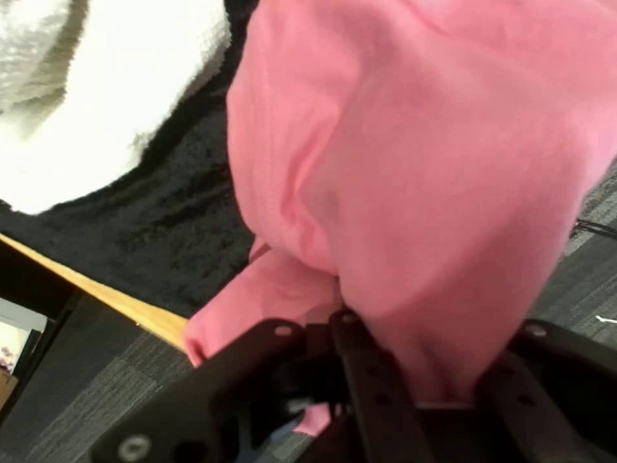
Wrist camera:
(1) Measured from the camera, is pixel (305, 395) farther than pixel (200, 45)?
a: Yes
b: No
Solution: b
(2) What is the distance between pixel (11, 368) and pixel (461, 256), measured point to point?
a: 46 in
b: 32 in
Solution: b
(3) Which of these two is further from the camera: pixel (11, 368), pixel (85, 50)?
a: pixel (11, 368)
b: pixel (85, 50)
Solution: a
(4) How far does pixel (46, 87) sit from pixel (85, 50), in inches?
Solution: 1 in
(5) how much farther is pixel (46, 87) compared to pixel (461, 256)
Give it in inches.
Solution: 4 in
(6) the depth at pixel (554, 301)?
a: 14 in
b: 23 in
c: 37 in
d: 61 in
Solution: d
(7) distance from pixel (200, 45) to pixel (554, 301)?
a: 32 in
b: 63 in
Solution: b
